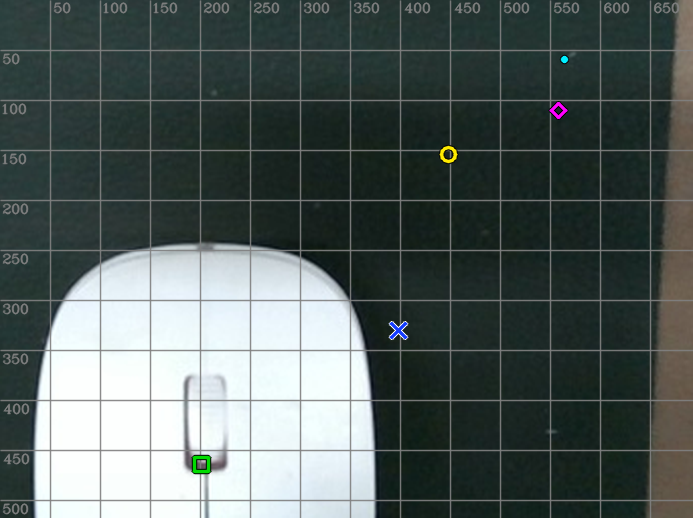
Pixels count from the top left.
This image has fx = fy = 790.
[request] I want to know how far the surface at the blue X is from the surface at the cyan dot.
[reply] 6.0 cm
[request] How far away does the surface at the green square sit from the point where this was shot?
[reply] 12.9 cm
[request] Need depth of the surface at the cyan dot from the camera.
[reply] 15.0 cm
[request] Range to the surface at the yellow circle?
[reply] 15.3 cm
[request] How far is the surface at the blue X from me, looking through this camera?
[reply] 15.9 cm
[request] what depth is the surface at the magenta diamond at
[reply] 15.2 cm
